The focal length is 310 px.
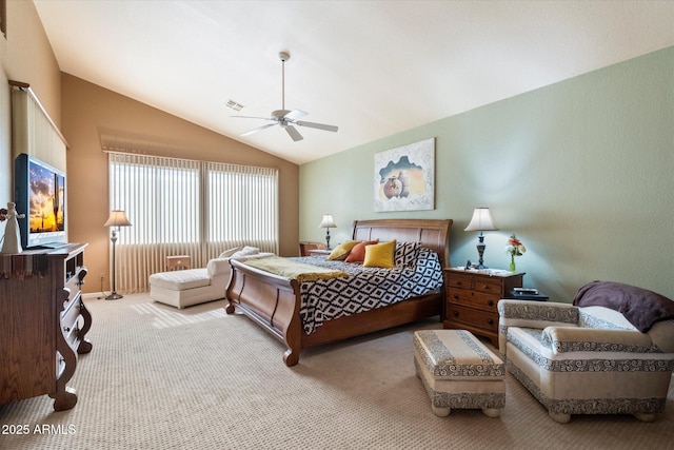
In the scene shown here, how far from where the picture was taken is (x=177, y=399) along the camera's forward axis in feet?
7.25

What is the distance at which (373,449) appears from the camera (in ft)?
5.67

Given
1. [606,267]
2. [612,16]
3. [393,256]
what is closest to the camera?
[612,16]

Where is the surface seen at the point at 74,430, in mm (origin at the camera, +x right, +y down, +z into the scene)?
(-1608, 1257, 1889)

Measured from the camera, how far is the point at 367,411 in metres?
2.09

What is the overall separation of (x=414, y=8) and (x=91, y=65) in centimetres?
496

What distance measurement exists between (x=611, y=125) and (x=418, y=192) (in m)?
2.28

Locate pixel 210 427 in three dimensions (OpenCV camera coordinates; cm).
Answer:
(-79, 125, 191)

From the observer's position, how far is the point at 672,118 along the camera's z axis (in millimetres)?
2516

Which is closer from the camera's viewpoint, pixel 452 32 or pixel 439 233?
pixel 452 32

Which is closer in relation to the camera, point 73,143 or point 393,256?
point 393,256

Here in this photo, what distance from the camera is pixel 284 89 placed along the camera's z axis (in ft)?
14.3

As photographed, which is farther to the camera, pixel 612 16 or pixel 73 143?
pixel 73 143

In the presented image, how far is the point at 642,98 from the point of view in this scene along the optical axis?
2672mm

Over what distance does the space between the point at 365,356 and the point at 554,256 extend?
7.33ft

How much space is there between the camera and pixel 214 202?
6.54 meters

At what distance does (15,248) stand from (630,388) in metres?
4.18

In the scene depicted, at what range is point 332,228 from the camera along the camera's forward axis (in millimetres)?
6531

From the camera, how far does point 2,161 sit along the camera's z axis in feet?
8.31

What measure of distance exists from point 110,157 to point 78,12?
2.53m

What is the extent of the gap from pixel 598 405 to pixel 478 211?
2026 mm

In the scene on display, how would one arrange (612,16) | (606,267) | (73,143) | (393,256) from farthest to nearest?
(73,143)
(393,256)
(606,267)
(612,16)

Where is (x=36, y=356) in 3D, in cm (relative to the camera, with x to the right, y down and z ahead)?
(-200, 88, 206)
